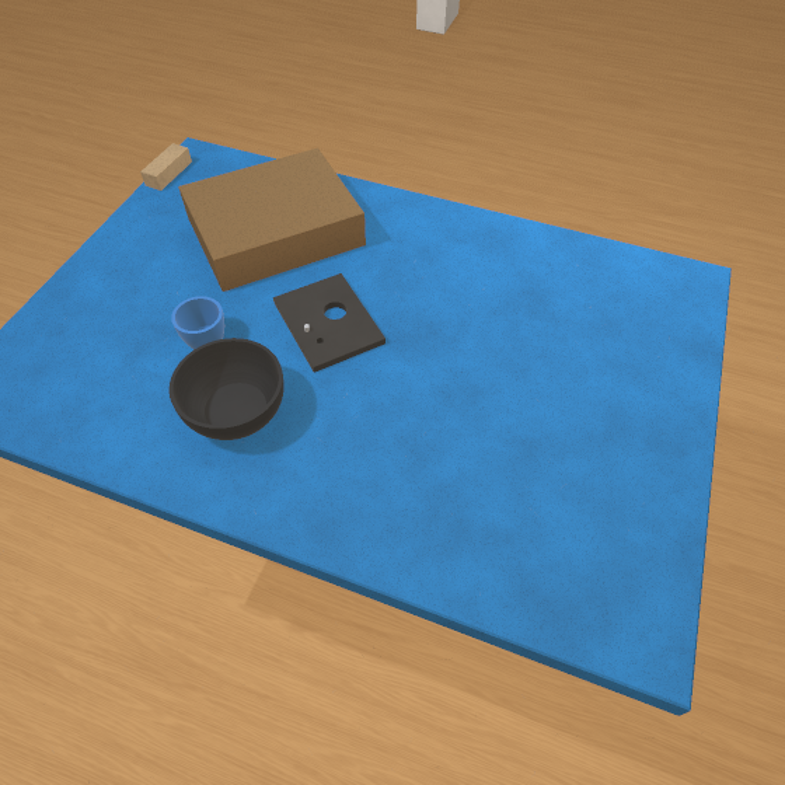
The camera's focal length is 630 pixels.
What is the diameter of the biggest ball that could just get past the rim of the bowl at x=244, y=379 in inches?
4.2 inches
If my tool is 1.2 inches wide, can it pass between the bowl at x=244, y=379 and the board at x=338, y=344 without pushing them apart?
Yes
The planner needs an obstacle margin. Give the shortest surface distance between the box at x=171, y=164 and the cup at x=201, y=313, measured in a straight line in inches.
10.5 inches
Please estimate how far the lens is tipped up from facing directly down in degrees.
35°
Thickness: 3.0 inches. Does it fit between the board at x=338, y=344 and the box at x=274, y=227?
No
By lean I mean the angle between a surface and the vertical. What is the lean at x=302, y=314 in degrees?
90°
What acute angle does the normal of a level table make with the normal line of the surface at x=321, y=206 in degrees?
0°
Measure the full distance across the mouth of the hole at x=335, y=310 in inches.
1.1 inches
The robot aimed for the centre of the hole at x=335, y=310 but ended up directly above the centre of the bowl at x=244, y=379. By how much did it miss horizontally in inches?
6.7 inches
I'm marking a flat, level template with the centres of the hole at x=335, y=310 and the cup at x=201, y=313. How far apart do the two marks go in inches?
6.1 inches
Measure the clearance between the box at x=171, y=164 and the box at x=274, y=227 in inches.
3.1 inches
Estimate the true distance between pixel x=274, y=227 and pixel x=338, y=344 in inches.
6.9 inches
